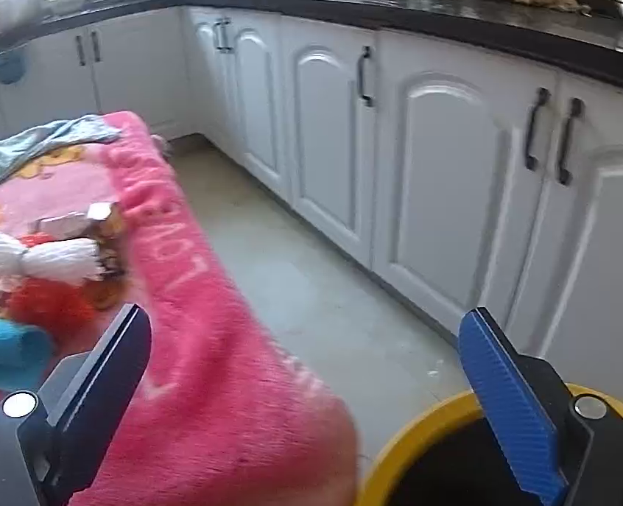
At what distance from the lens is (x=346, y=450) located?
30.5cm

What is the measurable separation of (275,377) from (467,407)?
6.32 inches

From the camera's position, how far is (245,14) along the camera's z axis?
3.983 ft

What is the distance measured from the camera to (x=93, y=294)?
390mm

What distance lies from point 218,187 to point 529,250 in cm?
129.5

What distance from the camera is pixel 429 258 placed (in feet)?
3.04

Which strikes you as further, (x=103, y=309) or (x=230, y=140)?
(x=230, y=140)

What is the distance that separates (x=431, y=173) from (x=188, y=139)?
143.4 centimetres

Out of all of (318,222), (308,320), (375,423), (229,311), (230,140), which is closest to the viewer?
(229,311)

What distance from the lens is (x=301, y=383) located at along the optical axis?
328 mm

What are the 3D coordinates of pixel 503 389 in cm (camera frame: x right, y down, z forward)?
(4.2, 3.1, 9.2)

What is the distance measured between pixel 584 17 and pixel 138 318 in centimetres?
96.4

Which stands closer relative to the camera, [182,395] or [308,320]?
[182,395]

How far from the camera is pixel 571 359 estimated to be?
677 mm

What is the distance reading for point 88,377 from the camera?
8.4 cm

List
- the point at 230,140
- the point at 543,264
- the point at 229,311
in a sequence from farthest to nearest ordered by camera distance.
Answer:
the point at 230,140
the point at 543,264
the point at 229,311

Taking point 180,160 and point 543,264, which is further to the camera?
point 180,160

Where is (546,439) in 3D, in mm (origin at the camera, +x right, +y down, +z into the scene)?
(43, 36, 71)

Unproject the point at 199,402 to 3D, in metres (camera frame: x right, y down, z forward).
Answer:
(-0.078, 0.106, 0.299)

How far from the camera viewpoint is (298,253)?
137.2 centimetres

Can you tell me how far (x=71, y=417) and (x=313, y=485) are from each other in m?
0.25

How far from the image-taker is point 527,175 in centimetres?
63.5

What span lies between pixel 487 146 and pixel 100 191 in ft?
1.95
